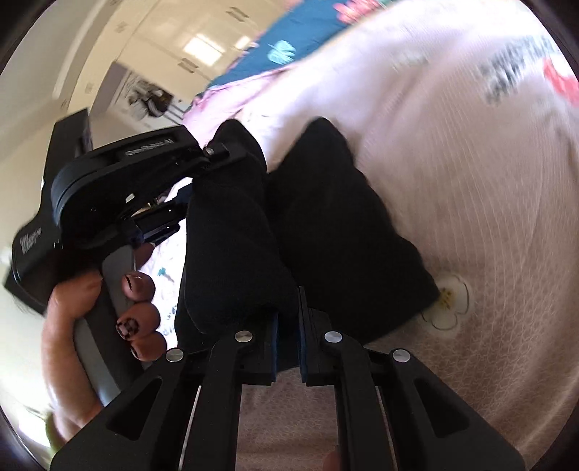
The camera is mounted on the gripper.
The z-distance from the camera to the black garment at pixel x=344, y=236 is 14.2 cm.
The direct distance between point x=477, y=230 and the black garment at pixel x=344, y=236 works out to 8.5 cm.
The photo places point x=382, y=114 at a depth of 18.8 cm.
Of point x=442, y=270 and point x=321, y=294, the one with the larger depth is point x=321, y=294.
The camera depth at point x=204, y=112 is 97.7 cm.
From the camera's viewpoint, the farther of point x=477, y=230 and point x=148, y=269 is point x=148, y=269.
